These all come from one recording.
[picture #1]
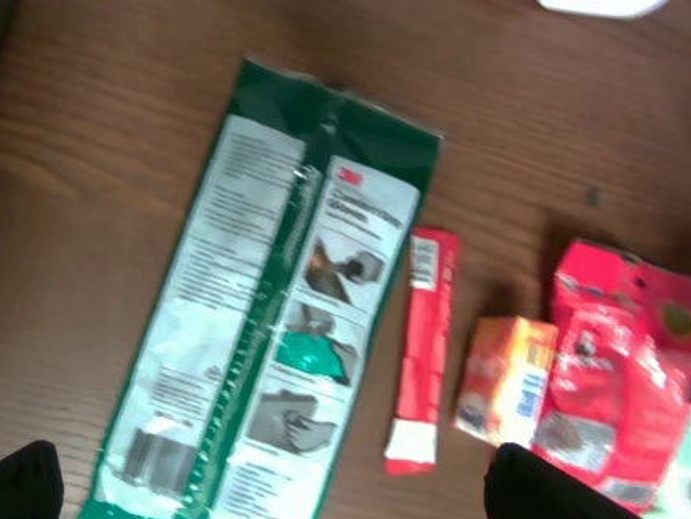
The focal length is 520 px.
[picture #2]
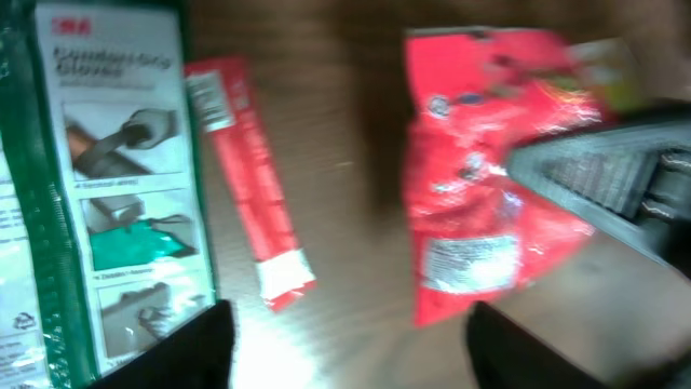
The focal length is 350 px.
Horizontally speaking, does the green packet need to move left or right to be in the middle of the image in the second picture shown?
right
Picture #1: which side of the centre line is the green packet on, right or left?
left
